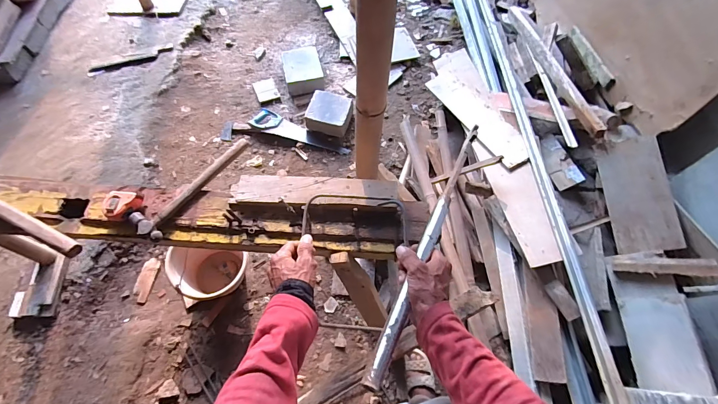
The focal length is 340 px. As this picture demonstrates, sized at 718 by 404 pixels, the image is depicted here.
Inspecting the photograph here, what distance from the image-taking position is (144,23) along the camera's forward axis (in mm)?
2305

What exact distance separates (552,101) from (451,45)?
0.885 meters

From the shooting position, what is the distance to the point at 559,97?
1.647m

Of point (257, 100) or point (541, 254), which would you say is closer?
point (541, 254)

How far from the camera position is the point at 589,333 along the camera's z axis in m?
1.081

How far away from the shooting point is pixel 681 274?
1.136 m

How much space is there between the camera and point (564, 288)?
122.6cm

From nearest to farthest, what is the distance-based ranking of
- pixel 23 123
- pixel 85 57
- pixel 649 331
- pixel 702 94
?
pixel 649 331, pixel 702 94, pixel 23 123, pixel 85 57

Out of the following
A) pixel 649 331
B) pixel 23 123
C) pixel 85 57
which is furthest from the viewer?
pixel 85 57

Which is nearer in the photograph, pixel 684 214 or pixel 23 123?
pixel 684 214

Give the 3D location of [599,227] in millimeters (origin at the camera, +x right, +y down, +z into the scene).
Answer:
(979, 105, 1393)

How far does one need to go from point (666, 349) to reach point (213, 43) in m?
2.779

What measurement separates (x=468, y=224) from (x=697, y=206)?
78.8cm

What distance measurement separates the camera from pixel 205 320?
1424 mm

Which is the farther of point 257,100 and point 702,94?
point 257,100

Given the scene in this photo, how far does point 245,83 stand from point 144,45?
26.77 inches

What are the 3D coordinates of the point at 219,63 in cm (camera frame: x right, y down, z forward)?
(-87.9, -87.3, 215.6)

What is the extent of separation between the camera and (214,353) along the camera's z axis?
1.395 m

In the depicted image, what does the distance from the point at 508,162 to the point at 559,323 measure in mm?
655

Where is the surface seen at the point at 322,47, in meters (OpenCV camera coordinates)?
(-0.247, -1.046, 2.315)

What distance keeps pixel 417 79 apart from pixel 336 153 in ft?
2.385

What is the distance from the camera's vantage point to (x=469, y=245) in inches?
57.47

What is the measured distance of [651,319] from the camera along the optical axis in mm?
1111
